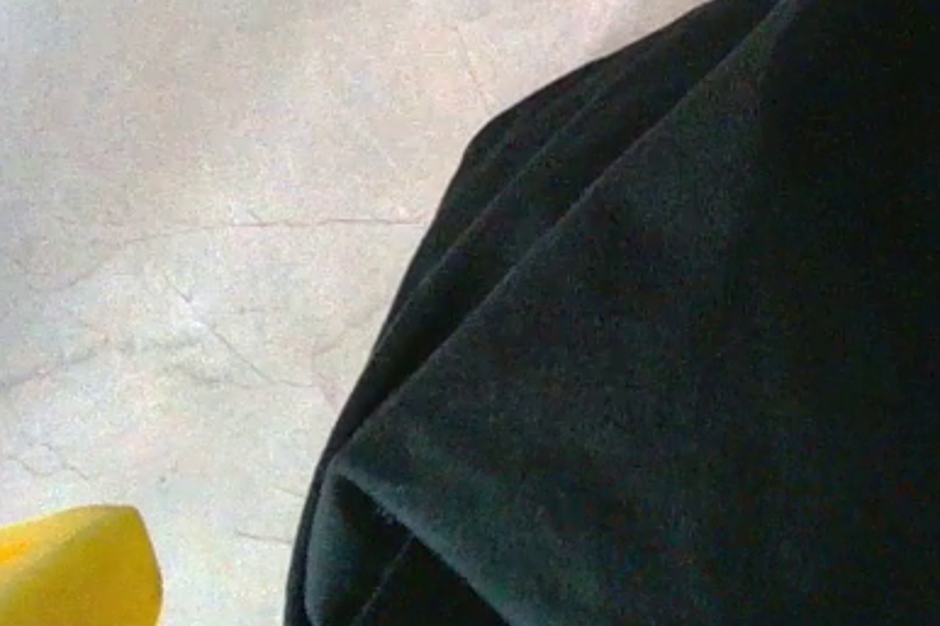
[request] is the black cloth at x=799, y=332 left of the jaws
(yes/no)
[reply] No.
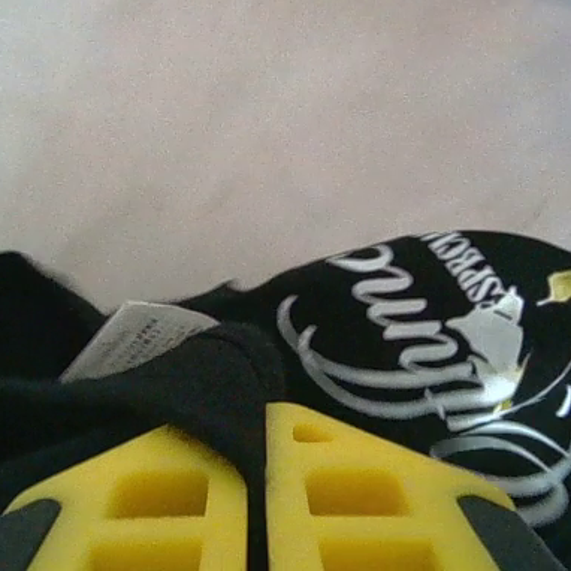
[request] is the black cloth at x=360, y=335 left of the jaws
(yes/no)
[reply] No.
